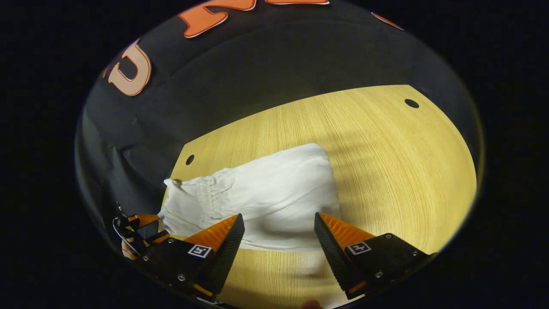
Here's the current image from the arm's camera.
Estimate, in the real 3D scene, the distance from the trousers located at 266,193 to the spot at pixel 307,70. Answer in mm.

approx. 368 millimeters

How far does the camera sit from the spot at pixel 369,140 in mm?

approx. 254 millimeters

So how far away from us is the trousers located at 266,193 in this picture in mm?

approx. 250 millimeters

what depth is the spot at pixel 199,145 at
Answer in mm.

approx. 533 millimeters

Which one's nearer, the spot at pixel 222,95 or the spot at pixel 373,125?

the spot at pixel 373,125

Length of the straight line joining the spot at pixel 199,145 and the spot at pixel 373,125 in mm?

approx. 636 millimeters

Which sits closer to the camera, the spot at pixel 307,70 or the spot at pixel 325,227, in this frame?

the spot at pixel 325,227

